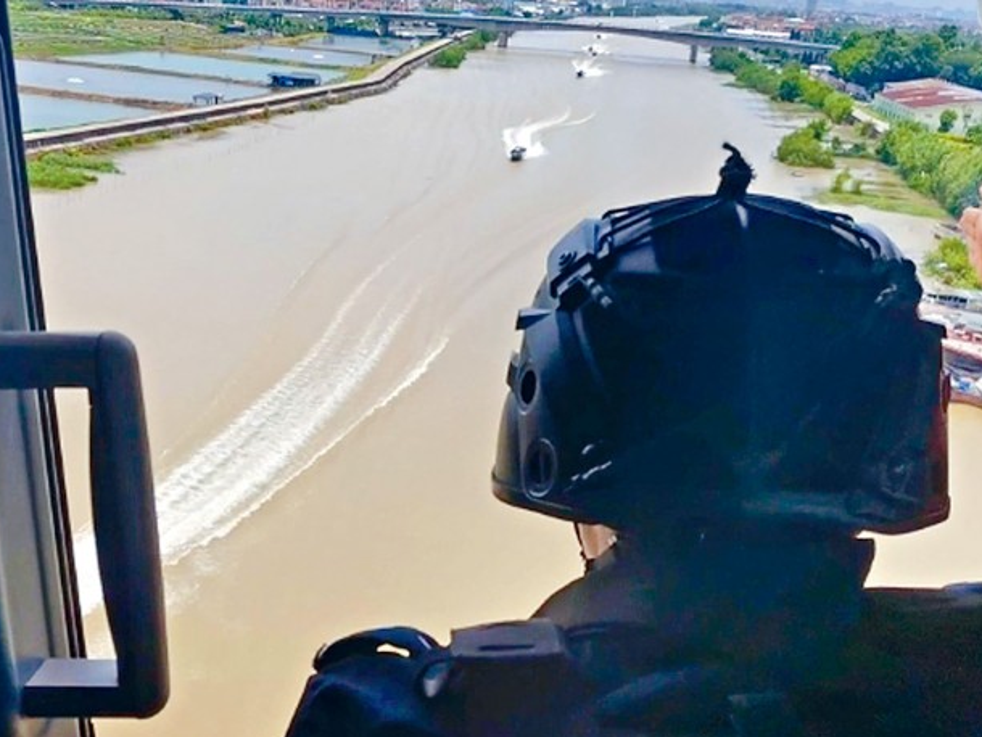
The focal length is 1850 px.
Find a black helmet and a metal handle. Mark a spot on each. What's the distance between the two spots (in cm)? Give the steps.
Black helmet: pixel (726, 375), depth ≈ 106.9 cm
Metal handle: pixel (111, 522), depth ≈ 101.5 cm
Difference in the image plane ≈ 35.4 cm
Depth difference = 106.9 − 101.5 = 5.4 cm
Straight-line distance = √(difference in the image plane² + depth difference²) = √(35.4² + 5.4²) = 35.8 cm
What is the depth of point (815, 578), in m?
1.061
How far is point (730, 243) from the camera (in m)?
1.086
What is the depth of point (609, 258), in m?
1.089
